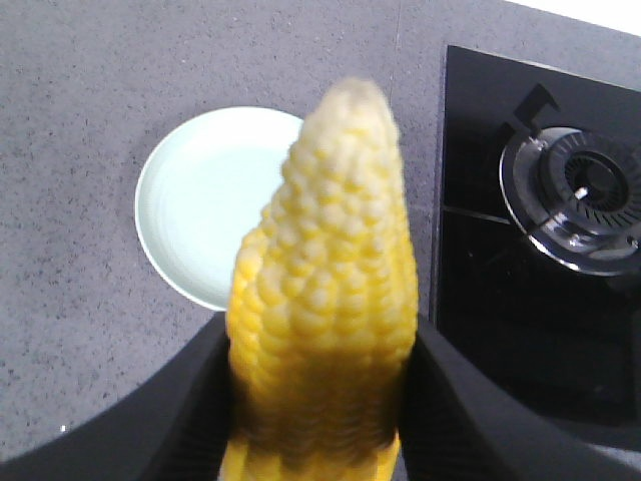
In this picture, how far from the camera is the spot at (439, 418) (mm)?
83 mm.
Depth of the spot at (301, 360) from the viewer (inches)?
3.6 in.
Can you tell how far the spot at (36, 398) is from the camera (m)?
0.358 m.
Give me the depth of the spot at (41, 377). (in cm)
36.4 cm.
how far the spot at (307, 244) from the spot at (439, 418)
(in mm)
36 mm.
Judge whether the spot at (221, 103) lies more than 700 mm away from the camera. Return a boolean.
False
